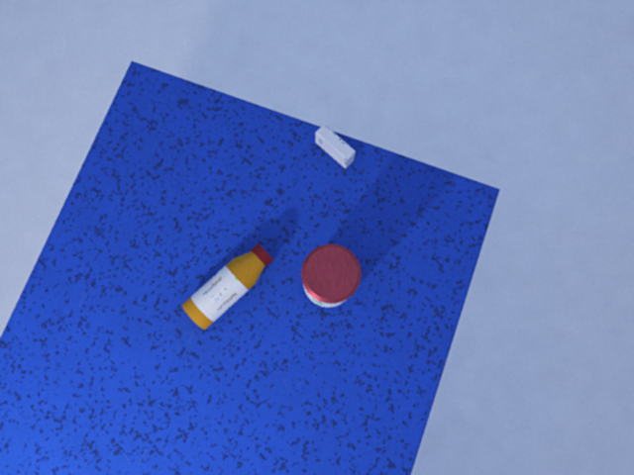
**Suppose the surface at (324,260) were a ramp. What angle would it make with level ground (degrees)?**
0 deg

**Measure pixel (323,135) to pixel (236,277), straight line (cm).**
22.0cm

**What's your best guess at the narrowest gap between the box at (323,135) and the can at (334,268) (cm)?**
12.7cm

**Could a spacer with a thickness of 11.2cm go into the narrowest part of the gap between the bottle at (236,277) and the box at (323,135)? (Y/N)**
Y

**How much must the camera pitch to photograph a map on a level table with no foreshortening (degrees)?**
10 deg

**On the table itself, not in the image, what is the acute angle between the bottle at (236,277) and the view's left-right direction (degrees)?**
43 deg

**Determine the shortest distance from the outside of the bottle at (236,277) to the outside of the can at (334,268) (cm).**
4.4cm

